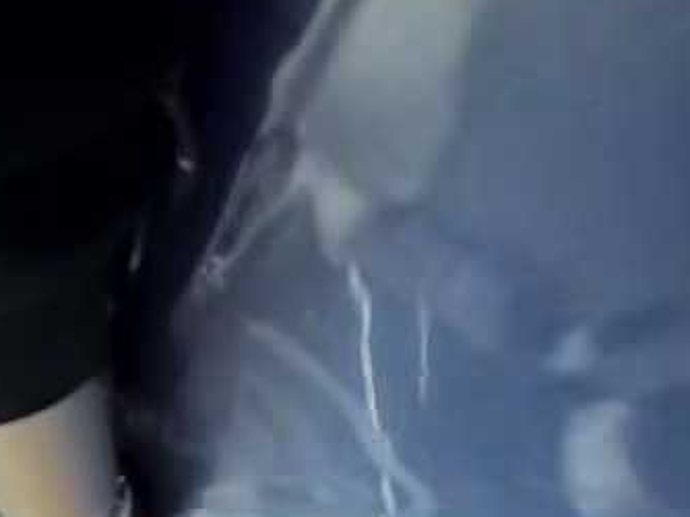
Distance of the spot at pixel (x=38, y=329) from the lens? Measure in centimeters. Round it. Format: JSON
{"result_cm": 9}
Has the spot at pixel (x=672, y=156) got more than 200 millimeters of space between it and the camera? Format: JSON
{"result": false}
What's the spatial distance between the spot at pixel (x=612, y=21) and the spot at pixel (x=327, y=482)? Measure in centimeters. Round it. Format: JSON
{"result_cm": 7}
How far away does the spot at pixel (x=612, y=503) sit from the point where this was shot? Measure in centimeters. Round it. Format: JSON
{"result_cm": 8}
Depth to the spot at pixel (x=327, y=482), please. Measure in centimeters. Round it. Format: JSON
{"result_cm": 10}
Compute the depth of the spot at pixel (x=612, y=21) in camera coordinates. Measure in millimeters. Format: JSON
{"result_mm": 67}
